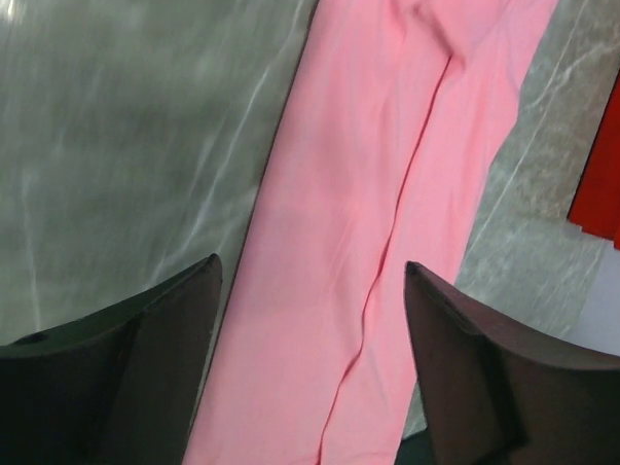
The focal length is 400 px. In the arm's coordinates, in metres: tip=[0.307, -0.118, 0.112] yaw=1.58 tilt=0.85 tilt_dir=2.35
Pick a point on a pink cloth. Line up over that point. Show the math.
Pink cloth: pixel (401, 115)
Spot straight below the gripper: (205, 206)
Gap right in the image ≈ 0.148 m
Gap up in the image ≈ 0.044 m
Image right, in the arm's axes = (cos(yaw), sin(yaw)) = (cos(1.58), sin(1.58)) = (-0.009, 1.000)
Image up, in the arm's axes = (-sin(yaw), cos(yaw)) = (-1.000, -0.009)
Move = gap right · image right + gap up · image up = 0.148 · (-0.009, 1.000) + 0.044 · (-1.000, -0.009) = (-0.045, 0.148) m
Goal = tip + move = (0.307, -0.118) + (-0.045, 0.148) = (0.262, 0.030) m
Length of the move = √((-0.045)² + 0.148²) = 0.155 m
Lined up already (within 0.02 m)? 0.155 ≥ 0.02, so no
